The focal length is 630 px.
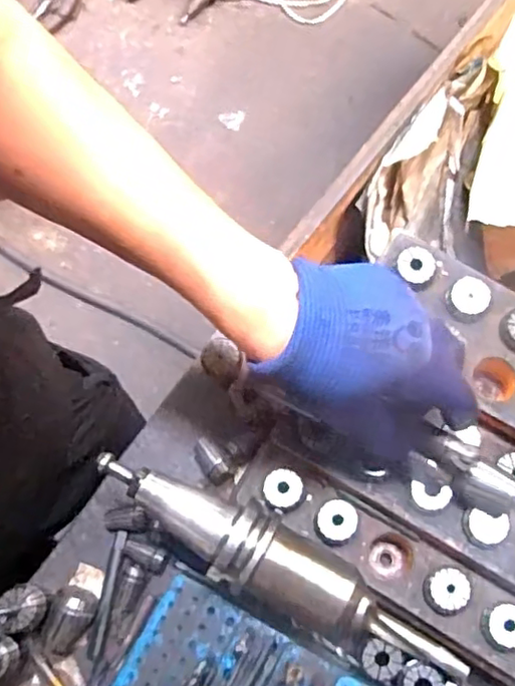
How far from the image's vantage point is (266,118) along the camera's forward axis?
157.3 cm

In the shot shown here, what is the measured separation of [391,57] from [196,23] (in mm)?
485

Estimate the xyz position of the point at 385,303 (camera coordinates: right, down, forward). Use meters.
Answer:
(0.073, -0.022, 0.354)

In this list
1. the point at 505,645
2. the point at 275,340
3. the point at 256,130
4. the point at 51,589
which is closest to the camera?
the point at 275,340

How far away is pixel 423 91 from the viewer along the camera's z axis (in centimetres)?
75.3

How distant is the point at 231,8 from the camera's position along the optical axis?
163.2 cm

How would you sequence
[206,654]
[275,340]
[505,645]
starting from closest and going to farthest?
1. [275,340]
2. [505,645]
3. [206,654]

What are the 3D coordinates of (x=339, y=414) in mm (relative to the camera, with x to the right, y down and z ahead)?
(57, 50, 429)

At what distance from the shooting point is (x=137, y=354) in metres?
1.38

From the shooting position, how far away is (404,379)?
13.51 inches

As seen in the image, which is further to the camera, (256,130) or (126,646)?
(256,130)

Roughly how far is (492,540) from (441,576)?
0.04 m

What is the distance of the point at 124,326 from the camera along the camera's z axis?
1.39m

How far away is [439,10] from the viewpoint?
1.51 meters

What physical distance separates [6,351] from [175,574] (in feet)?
0.72

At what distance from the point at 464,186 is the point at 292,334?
606mm

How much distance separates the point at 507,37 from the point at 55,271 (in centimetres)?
98.4

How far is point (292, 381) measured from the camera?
35.1 cm

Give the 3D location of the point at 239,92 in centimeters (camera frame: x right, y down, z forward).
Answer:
(-3.7, -59.8, 160.1)

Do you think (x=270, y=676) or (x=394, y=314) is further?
(x=270, y=676)

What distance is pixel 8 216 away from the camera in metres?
1.44

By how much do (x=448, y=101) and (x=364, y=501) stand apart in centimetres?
50.3

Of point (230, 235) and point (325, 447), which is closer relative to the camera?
point (230, 235)
